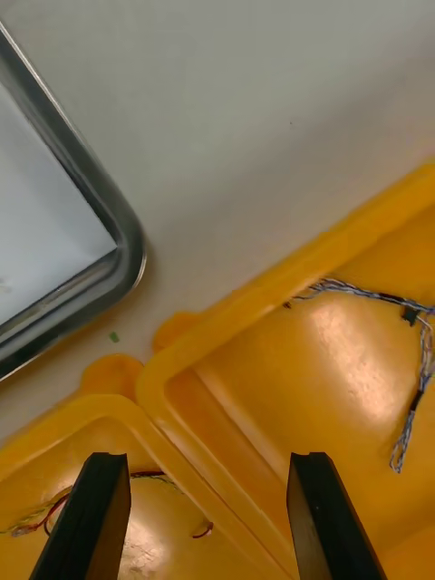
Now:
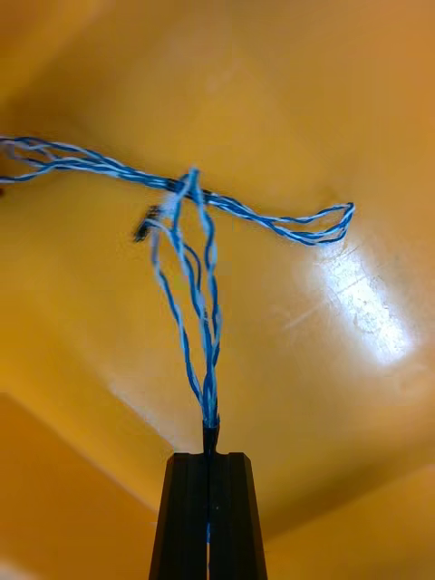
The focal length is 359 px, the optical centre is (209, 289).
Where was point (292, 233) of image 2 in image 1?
out of view
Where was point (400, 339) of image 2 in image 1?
out of view
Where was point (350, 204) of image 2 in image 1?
out of view
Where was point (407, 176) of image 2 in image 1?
out of view
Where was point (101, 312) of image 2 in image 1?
[321, 374]
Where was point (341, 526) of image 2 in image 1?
out of view
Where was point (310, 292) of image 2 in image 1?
out of view
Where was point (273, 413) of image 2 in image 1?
[410, 444]
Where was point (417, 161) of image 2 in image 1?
out of view
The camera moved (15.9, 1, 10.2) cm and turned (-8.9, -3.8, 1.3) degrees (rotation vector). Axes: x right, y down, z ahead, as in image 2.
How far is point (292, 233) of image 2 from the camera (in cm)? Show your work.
Match in image 1: out of view, so can't triangulate
Estimated depth ≈ 16.5 cm
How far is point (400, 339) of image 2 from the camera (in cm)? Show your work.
Match in image 1: out of view, so can't triangulate
Estimated depth ≈ 19.2 cm
